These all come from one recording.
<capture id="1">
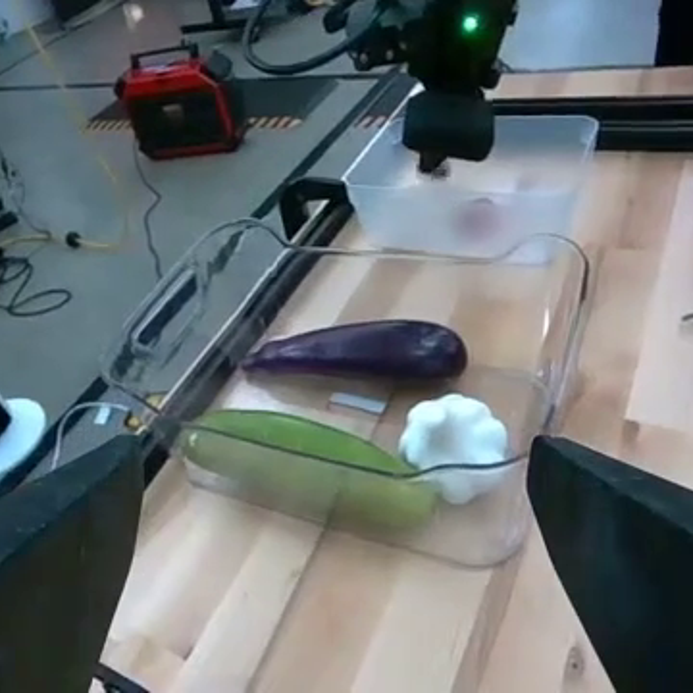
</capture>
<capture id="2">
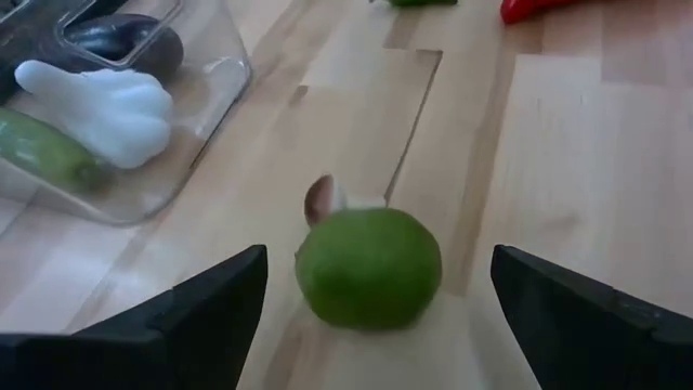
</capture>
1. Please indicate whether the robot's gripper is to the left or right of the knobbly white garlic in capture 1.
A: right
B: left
B
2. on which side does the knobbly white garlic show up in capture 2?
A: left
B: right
A
